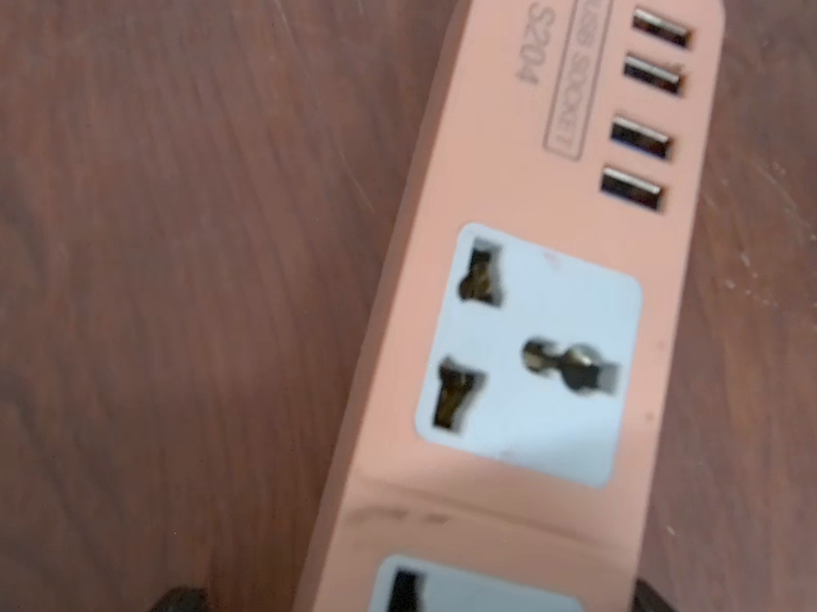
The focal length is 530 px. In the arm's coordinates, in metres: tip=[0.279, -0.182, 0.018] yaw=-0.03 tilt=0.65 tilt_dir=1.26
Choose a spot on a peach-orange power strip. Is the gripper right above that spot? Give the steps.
Peach-orange power strip: pixel (552, 318)
Where the gripper would land: (414, 596)
Offset right in the picture ≈ 0.019 m
Offset up in the picture ≈ 0.046 m
Picture right, in the arm's axes = (cos(yaw), sin(yaw)) = (cos(-0.03), sin(-0.03)) = (1.000, -0.030)
Picture up, in the arm's axes = (-sin(yaw), cos(yaw)) = (0.030, 1.000)
Move = offset right · picture right + offset up · picture up = 0.019 · (1.000, -0.030) + 0.046 · (0.030, 1.000) = (0.020, 0.045) m
New position = tip + move = (0.279, -0.182) + (0.020, 0.045) = (0.299, -0.137) m
Length of the move = √(0.020² + 0.045²) = 0.049 m
Lined up (within 0.02 m)? 0.049 ≥ 0.02, so no
